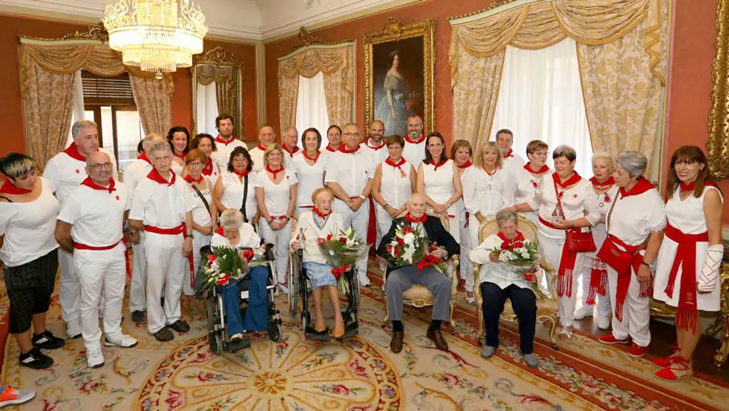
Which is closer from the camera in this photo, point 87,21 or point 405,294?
point 405,294

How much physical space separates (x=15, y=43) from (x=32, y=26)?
407 millimetres

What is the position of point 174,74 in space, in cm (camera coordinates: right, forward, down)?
(-381, 955, -264)

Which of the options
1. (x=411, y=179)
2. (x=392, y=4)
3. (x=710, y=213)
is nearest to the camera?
(x=710, y=213)

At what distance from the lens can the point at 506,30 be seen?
607 cm

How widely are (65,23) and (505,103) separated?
759 centimetres

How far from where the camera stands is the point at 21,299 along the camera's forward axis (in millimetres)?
3859

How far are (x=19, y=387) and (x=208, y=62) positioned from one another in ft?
24.9

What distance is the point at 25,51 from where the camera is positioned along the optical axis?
25.7 feet

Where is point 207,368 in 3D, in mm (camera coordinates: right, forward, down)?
(-1332, 4023, 1381)

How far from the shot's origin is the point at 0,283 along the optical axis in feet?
20.4

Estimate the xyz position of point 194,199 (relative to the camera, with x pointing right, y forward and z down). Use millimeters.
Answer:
(-1636, 4578, -60)

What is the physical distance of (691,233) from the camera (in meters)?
3.71

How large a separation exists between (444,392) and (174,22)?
5.07 meters

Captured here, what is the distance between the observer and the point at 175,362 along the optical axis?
4121mm

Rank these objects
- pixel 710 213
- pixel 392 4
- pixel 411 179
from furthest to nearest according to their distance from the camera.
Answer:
1. pixel 392 4
2. pixel 411 179
3. pixel 710 213

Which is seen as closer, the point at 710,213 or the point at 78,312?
the point at 710,213

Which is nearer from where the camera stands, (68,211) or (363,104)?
(68,211)

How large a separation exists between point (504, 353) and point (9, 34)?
8.92m

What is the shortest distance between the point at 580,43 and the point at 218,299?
15.6 feet

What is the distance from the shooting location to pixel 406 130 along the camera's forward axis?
25.4 ft

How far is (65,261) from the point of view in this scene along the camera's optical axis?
4488 millimetres

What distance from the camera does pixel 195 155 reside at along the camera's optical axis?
4.89 meters
